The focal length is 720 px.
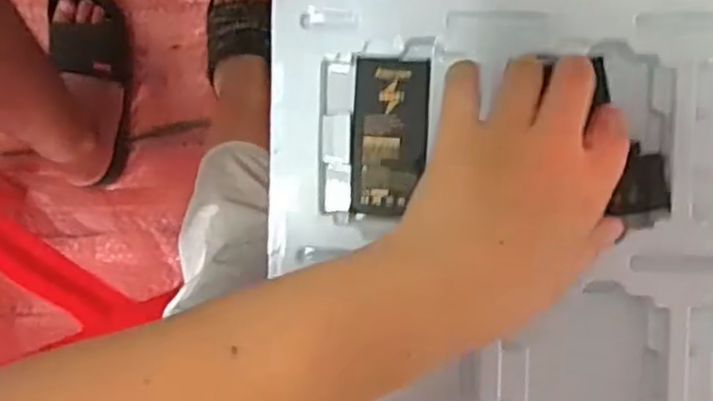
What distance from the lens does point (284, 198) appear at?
0.37m

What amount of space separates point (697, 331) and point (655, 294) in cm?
2.9

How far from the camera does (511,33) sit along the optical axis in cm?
36.0

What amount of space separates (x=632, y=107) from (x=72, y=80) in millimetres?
665

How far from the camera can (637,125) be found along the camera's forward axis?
1.224 feet

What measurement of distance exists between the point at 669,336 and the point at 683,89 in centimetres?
12.2

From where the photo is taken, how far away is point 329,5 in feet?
1.20

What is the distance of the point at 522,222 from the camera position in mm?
284

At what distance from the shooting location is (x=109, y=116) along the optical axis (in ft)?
2.97

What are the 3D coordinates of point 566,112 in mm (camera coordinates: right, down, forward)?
(88, -37, 302)

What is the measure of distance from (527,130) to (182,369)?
0.17m

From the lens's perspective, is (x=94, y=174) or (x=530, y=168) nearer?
(x=530, y=168)

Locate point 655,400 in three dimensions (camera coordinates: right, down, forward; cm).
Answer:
(15.0, 10.0, 36.2)

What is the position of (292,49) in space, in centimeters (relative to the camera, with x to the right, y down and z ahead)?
(-3.2, -7.6, 36.4)

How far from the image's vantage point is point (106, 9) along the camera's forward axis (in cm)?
92.4

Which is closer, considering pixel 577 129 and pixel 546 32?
pixel 577 129

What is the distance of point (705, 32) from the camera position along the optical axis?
35.3 centimetres

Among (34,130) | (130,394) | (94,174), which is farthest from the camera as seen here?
(94,174)

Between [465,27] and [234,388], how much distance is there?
0.705 feet

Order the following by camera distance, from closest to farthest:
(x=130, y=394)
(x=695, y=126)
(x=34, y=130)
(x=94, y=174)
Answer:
(x=130, y=394) < (x=695, y=126) < (x=34, y=130) < (x=94, y=174)

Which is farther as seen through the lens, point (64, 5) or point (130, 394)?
point (64, 5)

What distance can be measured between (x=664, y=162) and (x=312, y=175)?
0.18 meters

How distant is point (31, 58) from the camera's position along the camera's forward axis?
75.2 centimetres
